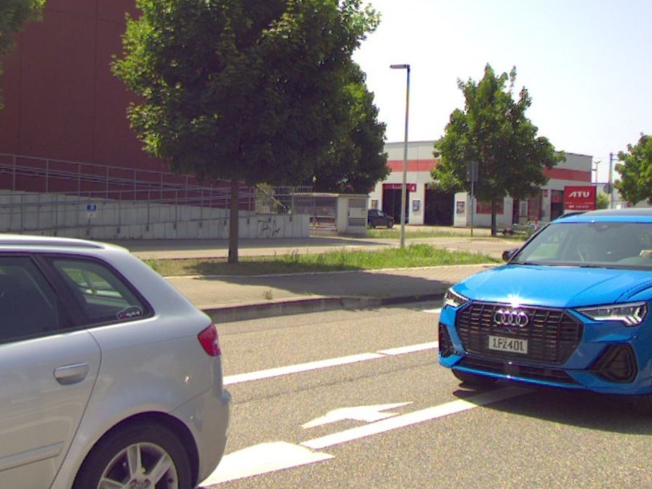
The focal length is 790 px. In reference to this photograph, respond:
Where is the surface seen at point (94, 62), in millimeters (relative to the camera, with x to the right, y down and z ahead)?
(-8466, -6395, 27876)

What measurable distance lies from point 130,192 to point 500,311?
24597mm

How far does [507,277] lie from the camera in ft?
22.7

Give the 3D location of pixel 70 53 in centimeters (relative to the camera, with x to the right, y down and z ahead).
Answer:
(-914, -655, 2713)

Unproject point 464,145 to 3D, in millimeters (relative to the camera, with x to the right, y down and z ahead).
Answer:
(6809, -4785, 40772)

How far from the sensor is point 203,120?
15.8 metres

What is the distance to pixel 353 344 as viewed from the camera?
9571 mm

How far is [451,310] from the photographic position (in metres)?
7.08

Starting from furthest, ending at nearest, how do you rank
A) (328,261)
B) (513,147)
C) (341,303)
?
1. (513,147)
2. (328,261)
3. (341,303)

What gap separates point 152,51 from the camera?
56.5 ft

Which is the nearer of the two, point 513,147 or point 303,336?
point 303,336

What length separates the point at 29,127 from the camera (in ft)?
85.6

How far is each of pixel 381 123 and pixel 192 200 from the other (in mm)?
15258

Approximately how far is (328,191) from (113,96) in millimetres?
16175

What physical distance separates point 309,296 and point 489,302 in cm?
663

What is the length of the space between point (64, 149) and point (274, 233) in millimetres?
8628

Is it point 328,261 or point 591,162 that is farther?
point 591,162

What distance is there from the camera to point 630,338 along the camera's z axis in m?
6.12

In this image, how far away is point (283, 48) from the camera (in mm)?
16142

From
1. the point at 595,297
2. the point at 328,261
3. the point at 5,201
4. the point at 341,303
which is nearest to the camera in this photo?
the point at 595,297

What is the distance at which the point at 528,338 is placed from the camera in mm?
6416

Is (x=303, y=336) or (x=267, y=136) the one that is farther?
(x=267, y=136)

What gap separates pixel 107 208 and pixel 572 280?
22.4 meters
